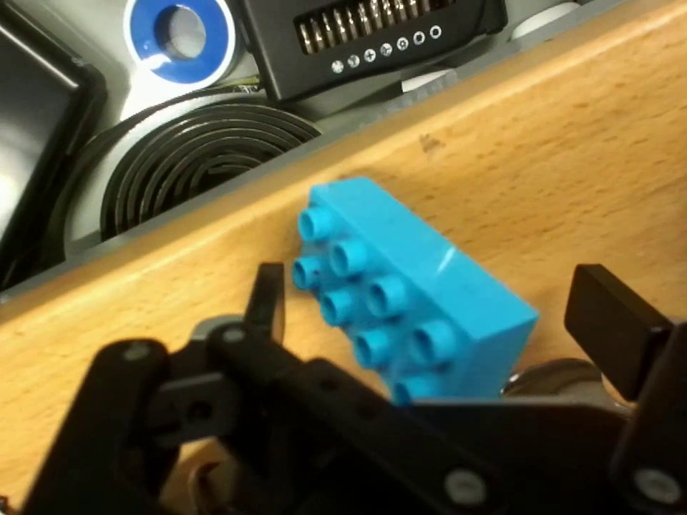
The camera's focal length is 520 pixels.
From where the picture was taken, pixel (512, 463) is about 8.2 cm away.
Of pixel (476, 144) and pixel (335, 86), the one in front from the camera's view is pixel (476, 144).
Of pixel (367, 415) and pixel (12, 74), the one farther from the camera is pixel (12, 74).
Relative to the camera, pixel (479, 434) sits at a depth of 8.7 cm.
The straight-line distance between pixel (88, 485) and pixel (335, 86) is 21.8 cm.
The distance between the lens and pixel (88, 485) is 7.5 cm.
